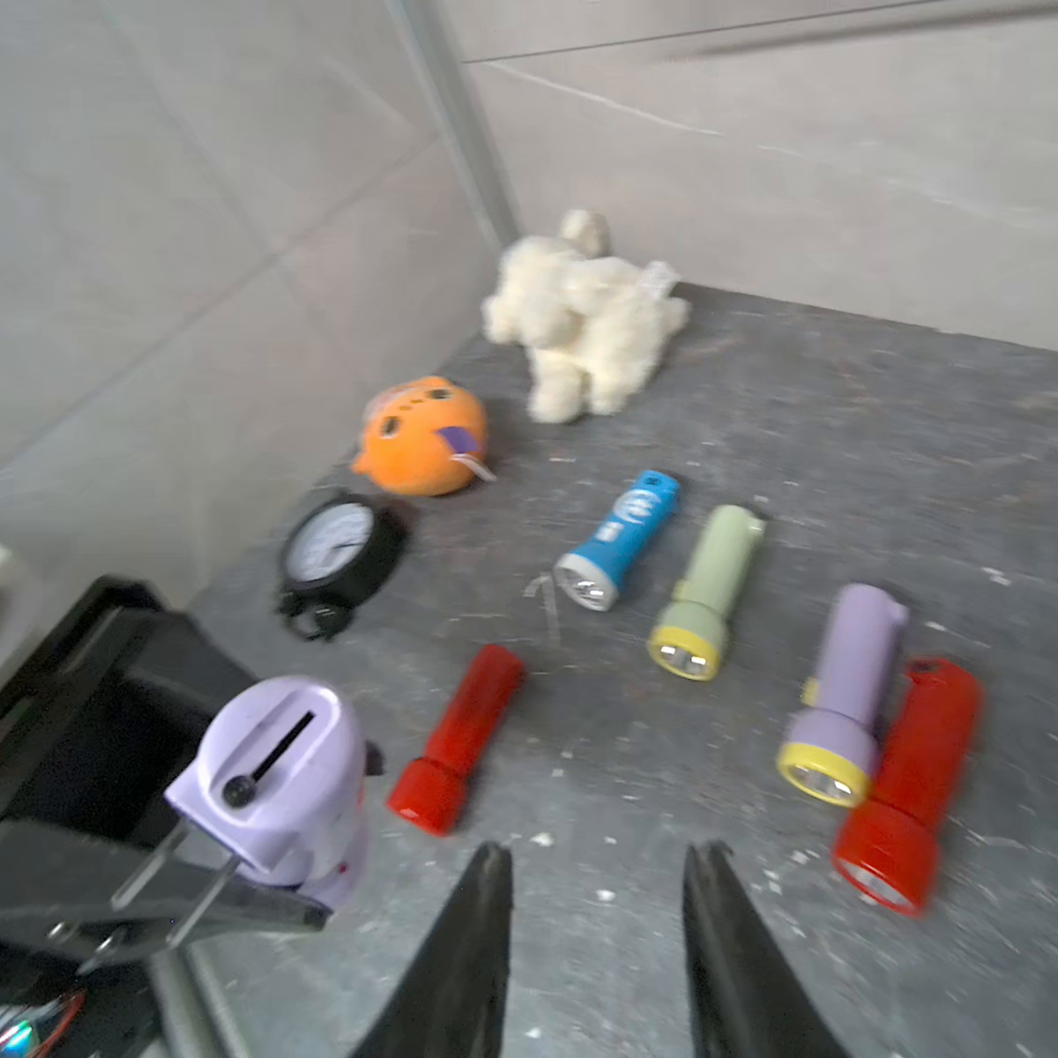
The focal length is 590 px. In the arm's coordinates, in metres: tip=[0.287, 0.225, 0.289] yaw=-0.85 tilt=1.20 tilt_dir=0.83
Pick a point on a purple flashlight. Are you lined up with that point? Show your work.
Purple flashlight: pixel (825, 758)
Where the gripper would land if it went straight down: (760, 1023)
Error right in the image: about 0.054 m
Error up in the image: about 0.101 m
Image right, in the arm's axes = (cos(yaw), sin(yaw)) = (cos(-0.85), sin(-0.85)) = (0.660, -0.751)
Image up, in the arm's axes = (-sin(yaw), cos(yaw)) = (0.751, 0.660)
Move = error right * image right + error up * image up = 0.054 * (0.660, -0.751) + 0.101 * (0.751, 0.660) = (0.111, 0.026) m
New position = tip + move = (0.287, 0.225) + (0.111, 0.026) = (0.398, 0.251) m
Distance to move = sqrt(0.111^2 + 0.026^2) = 0.114 m
Lined up (within 0.02 m)? 0.114 >= 0.02, so no
